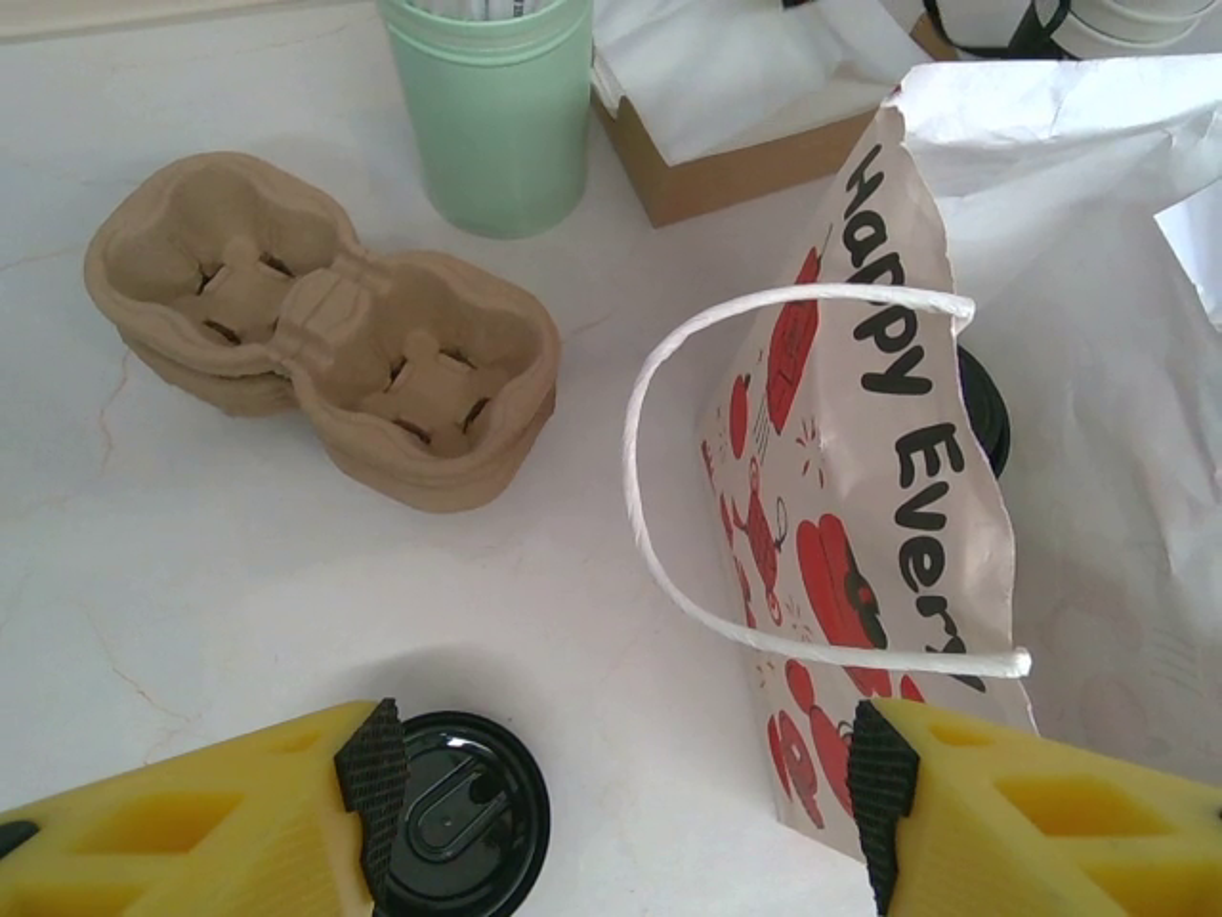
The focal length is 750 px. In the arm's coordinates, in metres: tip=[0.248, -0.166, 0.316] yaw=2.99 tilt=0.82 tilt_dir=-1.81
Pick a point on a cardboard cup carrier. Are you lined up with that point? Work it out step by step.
Cardboard cup carrier: at (325, 325)
Going straight down, the gripper lands at: (571, 742)
Error right in the image: about -0.115 m
Error up in the image: about 0.176 m
Image right, in the arm's axes = (cos(yaw), sin(yaw)) = (cos(2.99), sin(2.99)) = (-0.989, 0.151)
Image up, in the arm's axes = (-sin(yaw), cos(yaw)) = (-0.151, -0.989)
Move = error right * image right + error up * image up = -0.115 * (-0.989, 0.151) + 0.176 * (-0.151, -0.989) = (0.087, -0.191) m
New position = tip + move = (0.248, -0.166) + (0.087, -0.191) = (0.335, -0.357) m
Length of the move = sqrt(0.087^2 + (-0.191)^2) = 0.210 m
Lined up (within 0.02 m)? 0.210 >= 0.02, so no
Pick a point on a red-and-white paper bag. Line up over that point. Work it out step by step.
Red-and-white paper bag: at (869, 499)
Going straight down, the gripper lands at: (571, 742)
Error right in the image: about 0.070 m
Error up in the image: about 0.056 m
Image right, in the arm's axes = (cos(yaw), sin(yaw)) = (cos(2.99), sin(2.99)) = (-0.989, 0.151)
Image up, in the arm's axes = (-sin(yaw), cos(yaw)) = (-0.151, -0.989)
Move = error right * image right + error up * image up = 0.070 * (-0.989, 0.151) + 0.056 * (-0.151, -0.989) = (-0.078, -0.045) m
New position = tip + move = (0.248, -0.166) + (-0.078, -0.045) = (0.170, -0.211) m
Length of the move = sqrt((-0.078)^2 + (-0.045)^2) = 0.090 m
Lined up before moving (within 0.02 m)? 0.090 >= 0.02, so no
